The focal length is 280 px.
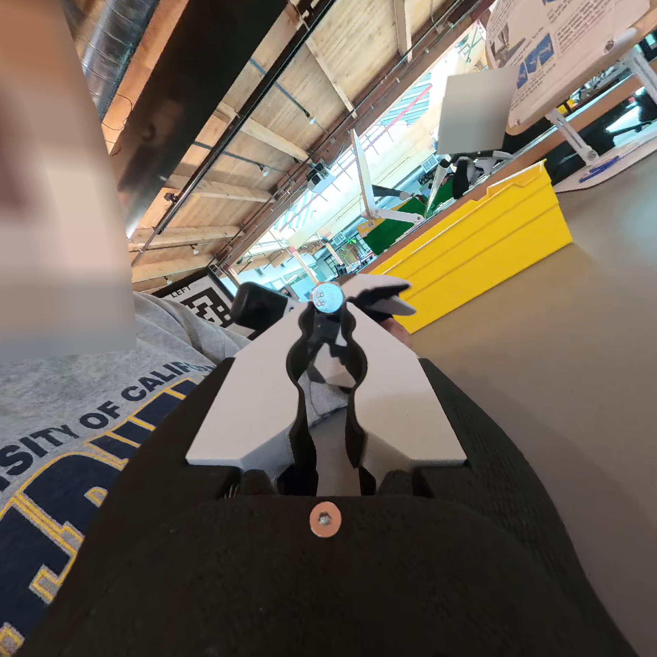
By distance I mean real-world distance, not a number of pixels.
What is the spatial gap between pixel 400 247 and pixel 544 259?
1.563 feet

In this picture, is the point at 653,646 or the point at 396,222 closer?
the point at 653,646

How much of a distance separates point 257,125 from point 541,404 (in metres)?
5.061

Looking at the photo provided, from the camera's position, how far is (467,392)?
22.5 cm

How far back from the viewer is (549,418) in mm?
159

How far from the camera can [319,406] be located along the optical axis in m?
0.355

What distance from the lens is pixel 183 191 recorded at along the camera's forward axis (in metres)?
3.878

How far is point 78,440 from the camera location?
21.0cm

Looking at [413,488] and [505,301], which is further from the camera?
[505,301]

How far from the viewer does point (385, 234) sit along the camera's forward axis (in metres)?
1.200

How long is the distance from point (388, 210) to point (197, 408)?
0.938 meters

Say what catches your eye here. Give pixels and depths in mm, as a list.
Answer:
- bolt (327,298): 137 mm

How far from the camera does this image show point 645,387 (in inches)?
5.50

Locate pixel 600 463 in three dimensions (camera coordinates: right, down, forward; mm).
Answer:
(123, 61, 125)

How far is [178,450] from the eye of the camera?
6.6 cm

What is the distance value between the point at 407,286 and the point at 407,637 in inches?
6.13

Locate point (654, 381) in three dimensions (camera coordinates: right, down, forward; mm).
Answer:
(165, 27, 140)

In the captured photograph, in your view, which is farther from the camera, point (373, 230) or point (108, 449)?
point (373, 230)
